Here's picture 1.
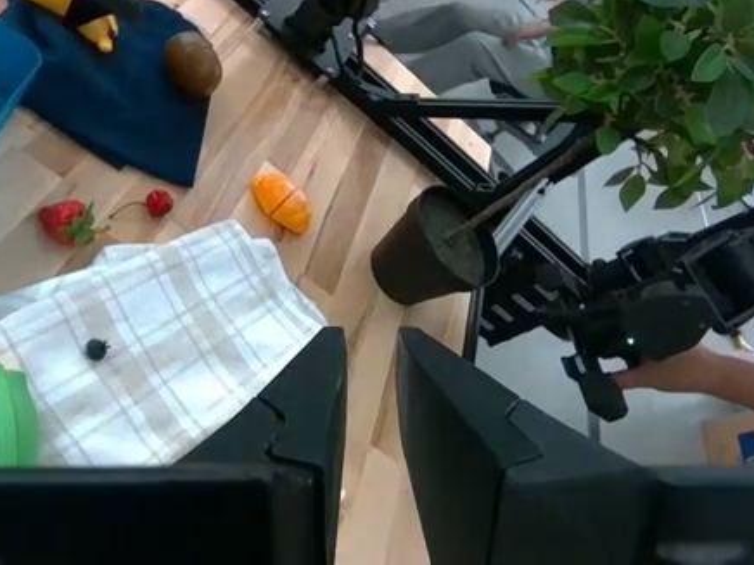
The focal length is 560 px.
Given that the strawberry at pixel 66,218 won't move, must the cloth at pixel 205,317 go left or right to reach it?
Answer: left
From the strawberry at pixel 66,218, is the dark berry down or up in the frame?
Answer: down
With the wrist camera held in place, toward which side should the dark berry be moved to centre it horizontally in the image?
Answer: right
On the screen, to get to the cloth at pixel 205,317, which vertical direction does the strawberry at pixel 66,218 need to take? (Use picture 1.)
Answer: down
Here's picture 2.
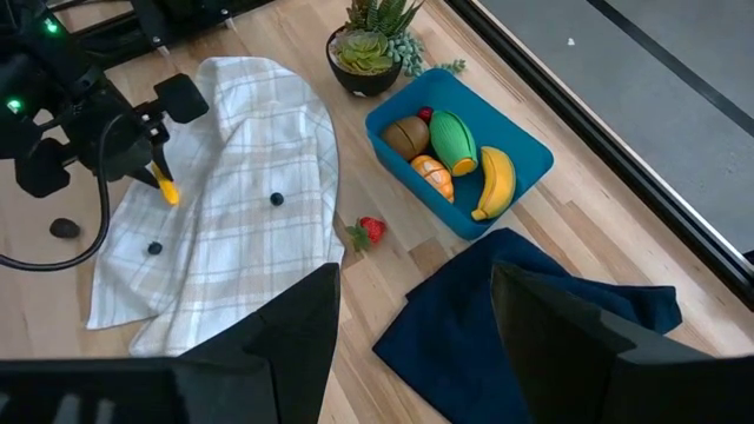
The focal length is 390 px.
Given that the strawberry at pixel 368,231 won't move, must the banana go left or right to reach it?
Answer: left
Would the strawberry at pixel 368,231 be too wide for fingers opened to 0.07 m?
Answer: No
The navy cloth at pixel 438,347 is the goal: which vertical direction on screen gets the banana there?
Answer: down
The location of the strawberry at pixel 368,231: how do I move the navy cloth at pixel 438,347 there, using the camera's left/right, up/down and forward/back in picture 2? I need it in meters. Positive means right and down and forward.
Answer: [-0.073, -0.116, 0.028]
